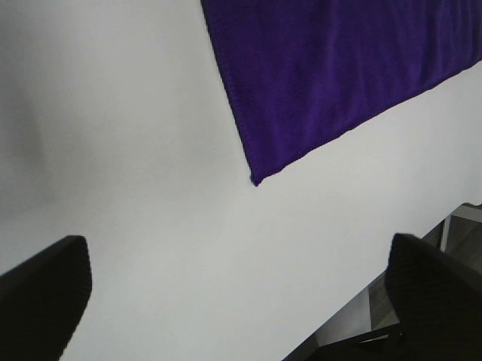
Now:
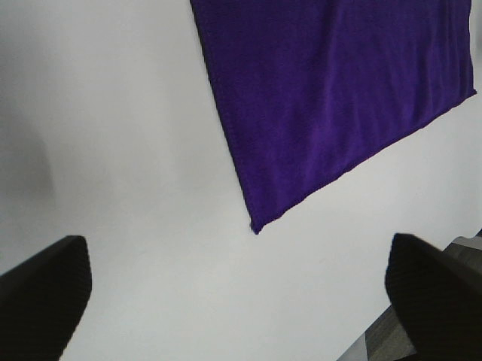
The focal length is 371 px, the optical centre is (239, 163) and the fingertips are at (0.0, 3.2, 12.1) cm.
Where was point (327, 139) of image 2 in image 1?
[329, 95]
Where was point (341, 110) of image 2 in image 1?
[344, 67]
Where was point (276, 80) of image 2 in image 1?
[276, 33]
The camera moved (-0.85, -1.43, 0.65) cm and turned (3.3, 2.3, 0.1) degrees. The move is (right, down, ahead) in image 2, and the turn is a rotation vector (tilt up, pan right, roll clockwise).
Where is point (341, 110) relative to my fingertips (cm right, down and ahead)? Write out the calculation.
Same point in image 1: (344, 67)
Lens distortion: small
Corrected for the turn = (344, 67) rotated by (-3.3, -2.3, -0.1) degrees = (327, 90)
Shift in y = 90 − 110 = -20 px
Pixels from centre = 90 − 163 = -73 px
Depth = (focal length × move down − pixels from centre × move ahead) / shift = (371 × (-1.43) − (-73) × 0.65) / (-20) = (-530.53 − (-47.45)) / (-20) = -483.08 / (-20) = 24.2 cm
Right of the camera = (x − centre x) × depth / focal length = (341 − 239) × 24.2 / 371 = 6.7 cm
Down from the camera = (y − centre y) × depth / focal length = (110 − 163) × 24.2 / 371 = -3.5 cm
From the fingertips = (right, down, depth) − fingertips = (6.7, -3.5, 24.2) − (0.0, 3.2, 12.1) = (6.7, -6.7, 12.1) cm
Between the fingers? no
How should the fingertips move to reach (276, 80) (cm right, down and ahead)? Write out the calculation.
Same point in image 1: (276, 33)
Lens distortion: small
Corrected for the turn = (276, 33) rotated by (-3.3, -2.3, -0.1) degrees = (260, 57)
Shift in y = 57 − 80 = -23 px
Pixels from centre = 57 − 163 = -106 px
Depth = (focal length × move down − pixels from centre × move ahead) / shift = (371 × (-1.43) − (-106) × 0.65) / (-23) = (-530.53 − (-68.9)) / (-23) = -461.63 / (-23) = 20.1 cm
Right of the camera = (x − centre x) × depth / focal length = (276 − 239) × 20.1 / 371 = 2.0 cm
Down from the camera = (y − centre y) × depth / focal length = (80 − 163) × 20.1 / 371 = -4.5 cm
From the fingertips = (right, down, depth) − fingertips = (2.0, -4.5, 20.1) − (0.0, 3.2, 12.1) = (2.0, -7.7, 8.0) cm
Between the fingers? no
